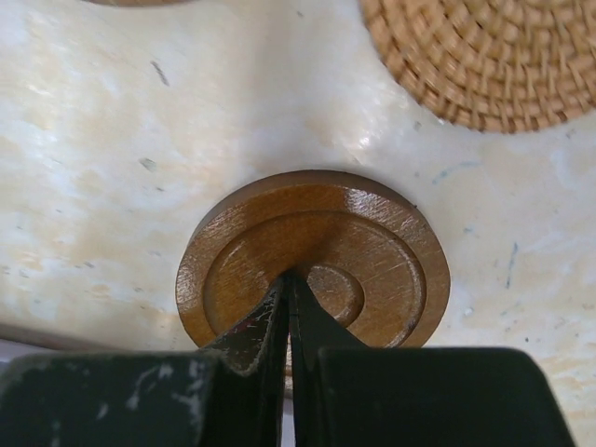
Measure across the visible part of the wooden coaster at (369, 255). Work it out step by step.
True size ≈ 9.9 cm
Opposite edges: (182, 258), (444, 258)
Size in the image = 444 - 182 = 262 px
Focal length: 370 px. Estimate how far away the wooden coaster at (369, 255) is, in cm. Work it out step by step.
Depth = focal length * true size / size in the image = 370 * 9.9 / 262 = 14.0 cm
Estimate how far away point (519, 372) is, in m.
0.033
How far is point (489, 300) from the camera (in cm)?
16.2
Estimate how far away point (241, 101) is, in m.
0.115
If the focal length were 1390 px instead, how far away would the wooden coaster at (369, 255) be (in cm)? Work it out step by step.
Depth = focal length * true size / size in the image = 1390 * 9.9 / 262 = 52.5 cm
